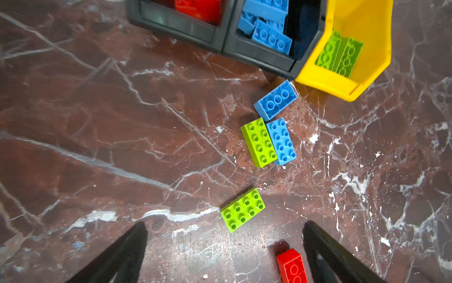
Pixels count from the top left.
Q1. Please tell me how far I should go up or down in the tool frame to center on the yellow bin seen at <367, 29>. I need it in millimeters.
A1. The TCP, moving up or down in gripper coordinates to center on the yellow bin seen at <367, 29>, needs to go 124 millimeters up.

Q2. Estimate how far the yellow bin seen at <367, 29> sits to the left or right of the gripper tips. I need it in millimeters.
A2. It comes to 241 millimeters to the right.

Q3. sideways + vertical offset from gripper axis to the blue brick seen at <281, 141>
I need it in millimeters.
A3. It's 88 millimeters to the right and 24 millimeters down in the gripper's frame.

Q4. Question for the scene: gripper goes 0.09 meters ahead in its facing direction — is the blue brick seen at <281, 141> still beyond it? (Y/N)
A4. Y

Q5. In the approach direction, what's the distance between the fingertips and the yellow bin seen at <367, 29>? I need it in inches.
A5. About 10.0 inches along the axis.

